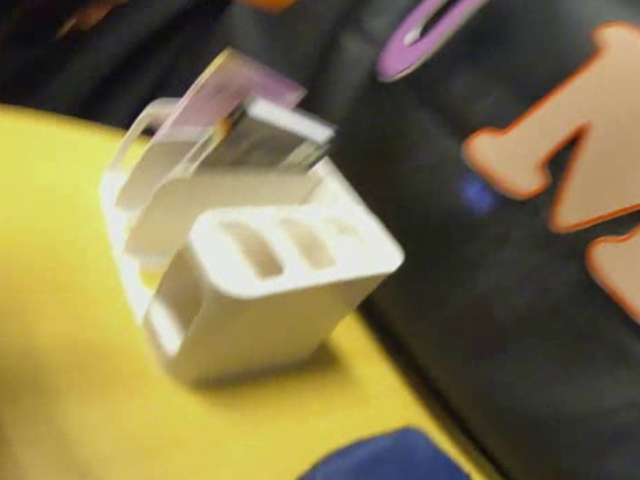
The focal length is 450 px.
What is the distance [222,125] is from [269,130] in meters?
0.06

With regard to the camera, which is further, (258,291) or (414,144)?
(414,144)

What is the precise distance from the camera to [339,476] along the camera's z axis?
31.6cm

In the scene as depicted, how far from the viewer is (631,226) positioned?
425 millimetres

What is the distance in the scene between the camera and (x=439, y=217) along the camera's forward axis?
61.7cm

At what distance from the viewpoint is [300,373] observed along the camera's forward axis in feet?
1.86

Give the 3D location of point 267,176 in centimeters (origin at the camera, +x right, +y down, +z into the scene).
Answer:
(-8.0, -10.2, 62.4)

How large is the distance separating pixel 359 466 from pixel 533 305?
0.34m

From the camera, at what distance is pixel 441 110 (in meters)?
0.60

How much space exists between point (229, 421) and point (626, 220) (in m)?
0.53

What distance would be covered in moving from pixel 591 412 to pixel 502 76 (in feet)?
1.75

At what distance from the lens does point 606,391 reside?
1.364 feet

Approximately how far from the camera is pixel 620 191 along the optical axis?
0.43 metres

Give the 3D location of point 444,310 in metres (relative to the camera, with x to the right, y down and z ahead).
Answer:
(0.184, 0.119, 0.622)

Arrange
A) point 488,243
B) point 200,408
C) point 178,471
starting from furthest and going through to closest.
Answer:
point 488,243
point 200,408
point 178,471

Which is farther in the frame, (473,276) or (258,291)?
(473,276)

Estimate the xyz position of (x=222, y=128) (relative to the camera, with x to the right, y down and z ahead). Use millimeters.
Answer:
(-135, -157, 532)

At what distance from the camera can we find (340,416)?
52.0 centimetres

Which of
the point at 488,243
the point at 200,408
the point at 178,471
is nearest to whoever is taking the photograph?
the point at 178,471

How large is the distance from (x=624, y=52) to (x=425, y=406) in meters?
0.64

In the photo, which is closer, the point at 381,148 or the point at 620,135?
the point at 620,135

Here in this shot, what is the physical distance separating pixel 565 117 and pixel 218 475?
606 millimetres

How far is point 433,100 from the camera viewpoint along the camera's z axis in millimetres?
608
